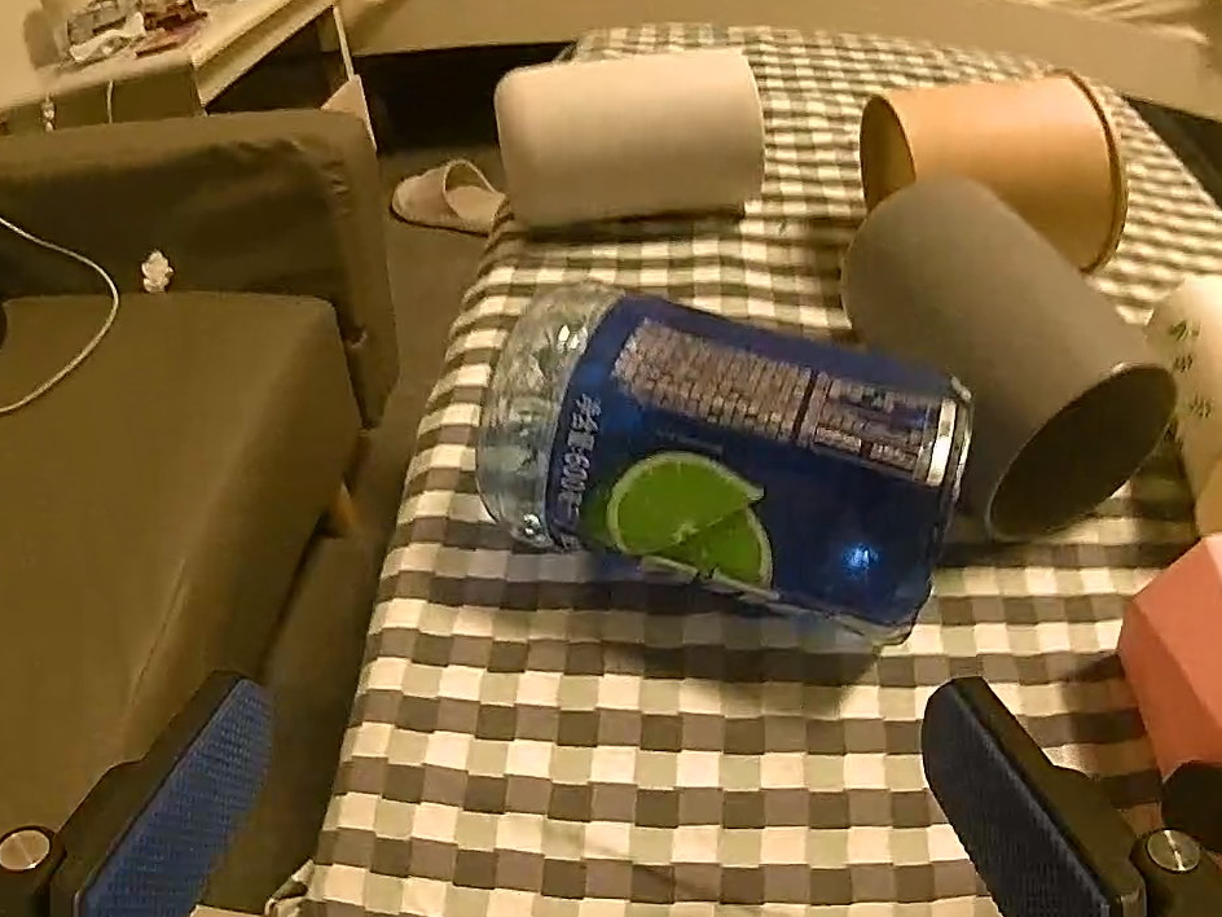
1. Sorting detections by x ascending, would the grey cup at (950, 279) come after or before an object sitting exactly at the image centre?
after
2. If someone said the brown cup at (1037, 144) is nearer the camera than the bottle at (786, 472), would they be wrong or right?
wrong
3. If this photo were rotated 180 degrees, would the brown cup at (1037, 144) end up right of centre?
no
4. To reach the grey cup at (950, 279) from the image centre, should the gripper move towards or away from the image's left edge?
away from
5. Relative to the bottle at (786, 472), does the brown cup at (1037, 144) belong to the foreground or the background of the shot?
the background
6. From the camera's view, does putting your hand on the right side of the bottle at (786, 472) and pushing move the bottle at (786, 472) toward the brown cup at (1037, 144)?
no
